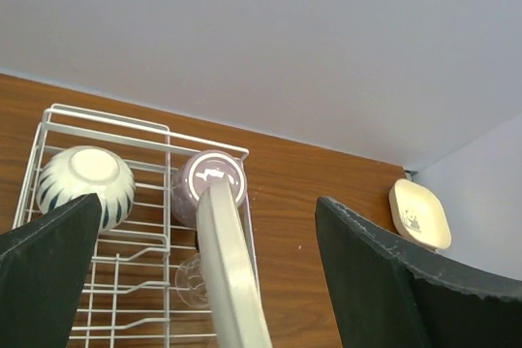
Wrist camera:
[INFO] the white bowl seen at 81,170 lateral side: left
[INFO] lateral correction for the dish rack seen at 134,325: left
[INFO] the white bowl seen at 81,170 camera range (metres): 0.42
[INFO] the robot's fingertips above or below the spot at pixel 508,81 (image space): below
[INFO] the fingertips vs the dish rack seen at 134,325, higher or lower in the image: higher
